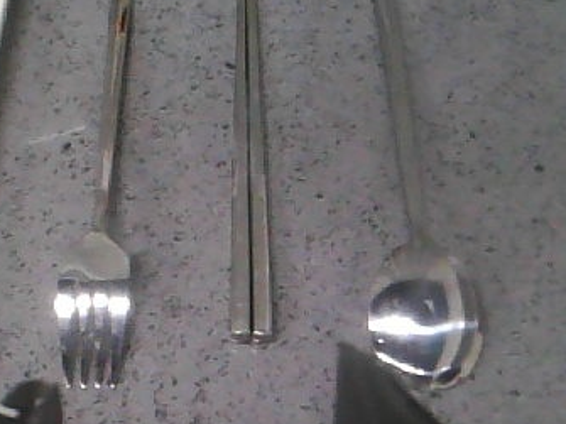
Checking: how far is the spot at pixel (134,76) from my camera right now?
It's 13.3 in away.
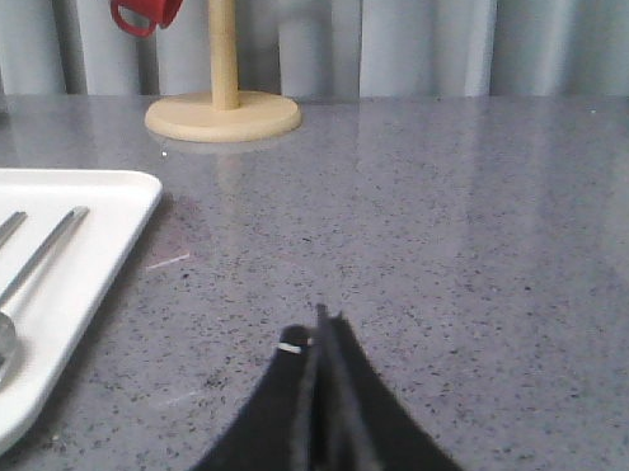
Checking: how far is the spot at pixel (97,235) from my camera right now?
It's 14.6 in away.
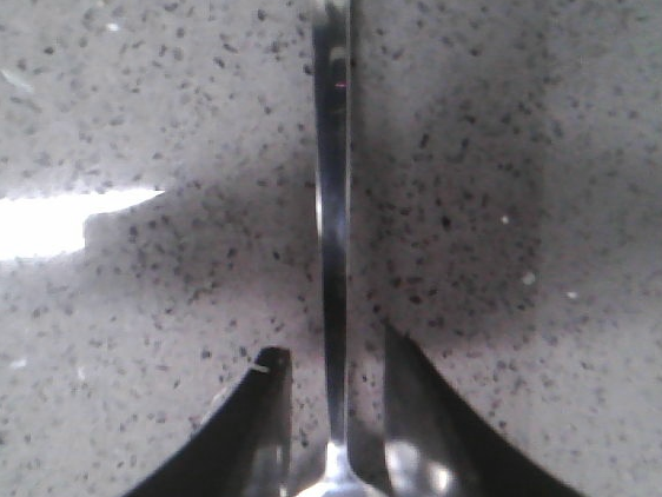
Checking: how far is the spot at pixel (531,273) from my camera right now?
It's 5.8 in away.
